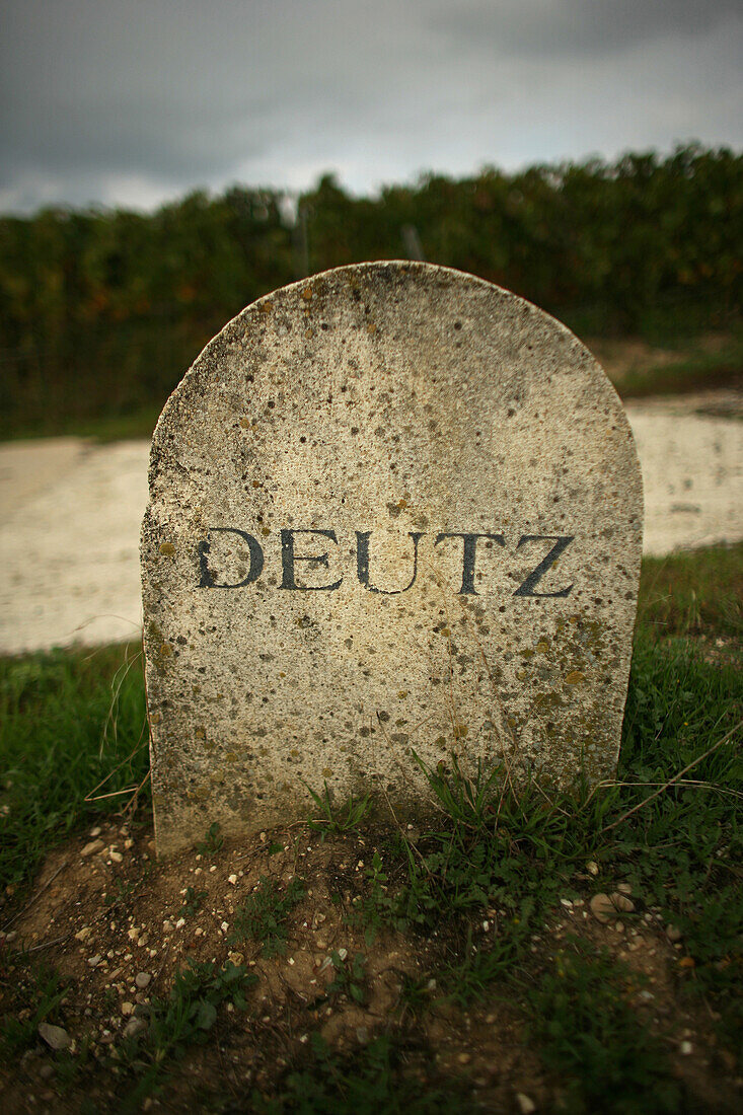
1. how wide the stone marker is in cm? Number only.
46.0
2. Please tell me how long the green weed @ <183, 1019> is. Answer in cm. Number only.
13.7
3. Does the width of the dark engraved letter @ <468, 558> exceed 3 cm?
yes
4. Tell me if the letter u would slide into a 10 cm opening without touching the sides.
yes
5. What depth does the camera see the letter u at in cm? Number only.
66.9
6. What's the distance from my viewpoint to the dark engraved letter @ <468, 558> in cm? Number only.
66.2
